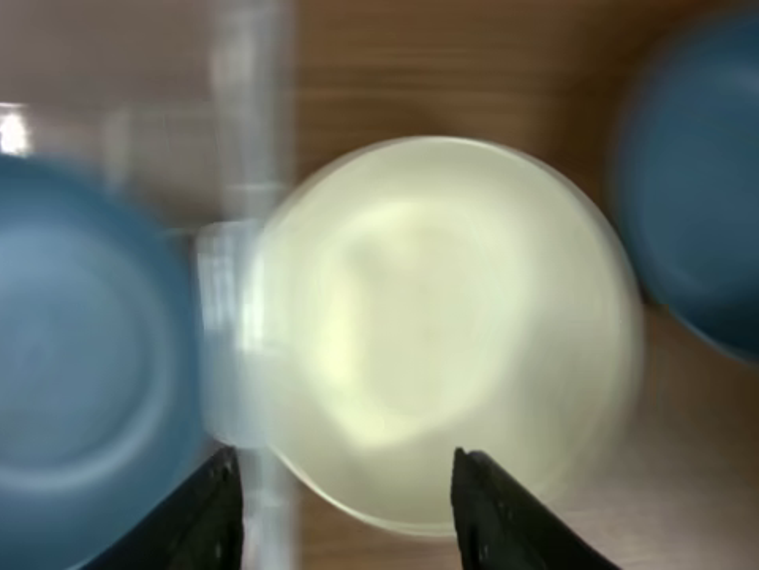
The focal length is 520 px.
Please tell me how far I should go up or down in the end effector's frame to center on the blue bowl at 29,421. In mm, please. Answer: 109 mm down
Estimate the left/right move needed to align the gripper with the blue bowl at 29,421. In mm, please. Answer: 178 mm to the left
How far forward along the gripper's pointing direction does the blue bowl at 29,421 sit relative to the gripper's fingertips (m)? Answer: ~0.143 m
